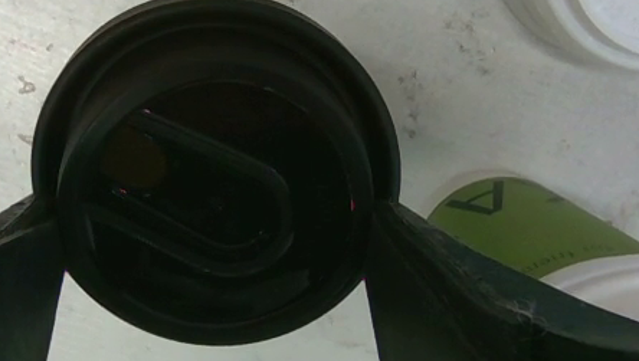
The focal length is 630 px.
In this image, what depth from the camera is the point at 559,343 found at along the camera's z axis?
68 mm

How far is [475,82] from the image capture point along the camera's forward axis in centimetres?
26.3

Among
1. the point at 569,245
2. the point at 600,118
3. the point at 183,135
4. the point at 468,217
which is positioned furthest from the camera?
the point at 600,118

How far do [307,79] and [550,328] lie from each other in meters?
0.072

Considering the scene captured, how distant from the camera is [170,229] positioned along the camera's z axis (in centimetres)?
13.7

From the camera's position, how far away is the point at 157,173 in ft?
0.439

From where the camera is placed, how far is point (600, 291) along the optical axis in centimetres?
17.2

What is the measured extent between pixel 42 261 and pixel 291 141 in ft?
0.189

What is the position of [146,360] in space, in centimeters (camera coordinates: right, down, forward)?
(-8.3, 8.6, 29.6)

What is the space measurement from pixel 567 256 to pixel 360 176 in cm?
8.4

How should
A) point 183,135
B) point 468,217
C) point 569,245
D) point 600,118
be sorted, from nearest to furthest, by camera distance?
point 183,135, point 569,245, point 468,217, point 600,118

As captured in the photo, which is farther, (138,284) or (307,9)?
(307,9)

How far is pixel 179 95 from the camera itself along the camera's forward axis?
12.8 cm

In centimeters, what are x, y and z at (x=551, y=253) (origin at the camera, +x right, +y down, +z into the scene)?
(6.6, 2.1, 19.4)

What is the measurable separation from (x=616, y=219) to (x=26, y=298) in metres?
0.259

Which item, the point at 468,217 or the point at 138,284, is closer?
the point at 138,284

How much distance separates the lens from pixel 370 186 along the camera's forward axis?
13.8 centimetres

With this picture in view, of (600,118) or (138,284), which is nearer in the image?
(138,284)

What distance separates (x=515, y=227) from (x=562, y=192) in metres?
0.081

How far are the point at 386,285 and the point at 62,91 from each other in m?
0.082

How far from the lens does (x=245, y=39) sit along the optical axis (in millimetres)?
132

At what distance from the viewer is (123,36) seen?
0.132 m

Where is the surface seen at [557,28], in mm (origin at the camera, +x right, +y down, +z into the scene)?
(78, -51, 219)
